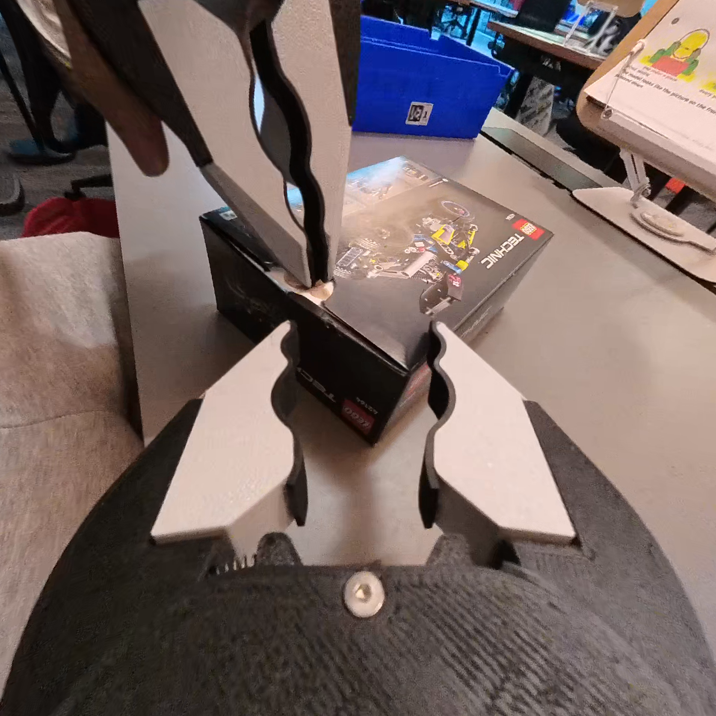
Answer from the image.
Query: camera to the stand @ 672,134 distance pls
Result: Depth: 0.369 m.
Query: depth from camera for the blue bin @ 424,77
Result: Its depth is about 0.481 m.
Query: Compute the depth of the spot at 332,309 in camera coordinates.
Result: It's roughly 0.154 m from the lens.
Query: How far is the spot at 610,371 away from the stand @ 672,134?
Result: Roughly 0.309 m in a straight line.
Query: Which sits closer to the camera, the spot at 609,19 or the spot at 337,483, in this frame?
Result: The spot at 337,483.
